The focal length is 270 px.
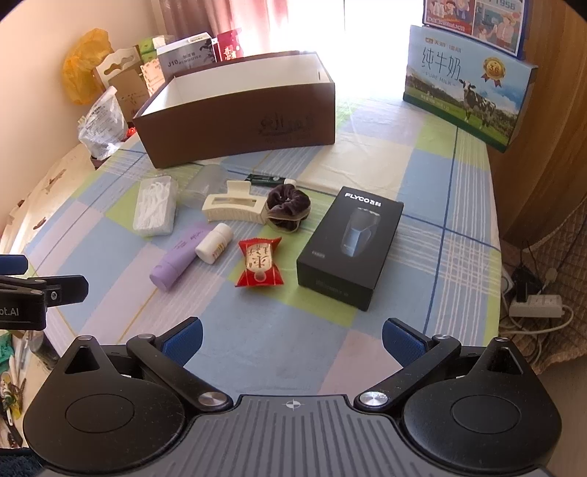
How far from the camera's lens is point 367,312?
0.900 ft

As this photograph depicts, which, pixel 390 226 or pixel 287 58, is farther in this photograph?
pixel 287 58

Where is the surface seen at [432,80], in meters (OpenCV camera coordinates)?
(0.302, -0.374, 0.451)

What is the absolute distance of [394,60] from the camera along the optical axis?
129.5cm

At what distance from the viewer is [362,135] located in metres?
0.464

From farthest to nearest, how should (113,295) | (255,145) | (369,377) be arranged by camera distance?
(255,145) → (113,295) → (369,377)

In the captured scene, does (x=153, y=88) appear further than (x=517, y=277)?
Yes

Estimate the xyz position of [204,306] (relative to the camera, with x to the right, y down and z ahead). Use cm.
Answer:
(-10.0, 5.9, 29.3)

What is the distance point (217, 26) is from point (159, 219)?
1.672 metres

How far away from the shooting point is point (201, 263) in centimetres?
32.9

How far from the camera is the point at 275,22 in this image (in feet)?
3.852

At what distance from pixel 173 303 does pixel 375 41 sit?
69.69 inches

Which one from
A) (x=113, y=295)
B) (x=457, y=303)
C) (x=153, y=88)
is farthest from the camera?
(x=153, y=88)

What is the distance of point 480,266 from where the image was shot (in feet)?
0.949

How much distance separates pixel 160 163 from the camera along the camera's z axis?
0.456 meters

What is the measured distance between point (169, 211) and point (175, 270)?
105 mm

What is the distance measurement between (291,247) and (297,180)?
12.5cm

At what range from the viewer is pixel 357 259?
0.260 m

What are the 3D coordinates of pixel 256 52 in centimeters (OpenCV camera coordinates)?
(-23.2, -126.9, 138.3)

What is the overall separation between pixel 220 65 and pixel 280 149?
0.296 m

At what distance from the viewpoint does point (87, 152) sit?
119.7cm

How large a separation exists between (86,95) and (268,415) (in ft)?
6.231
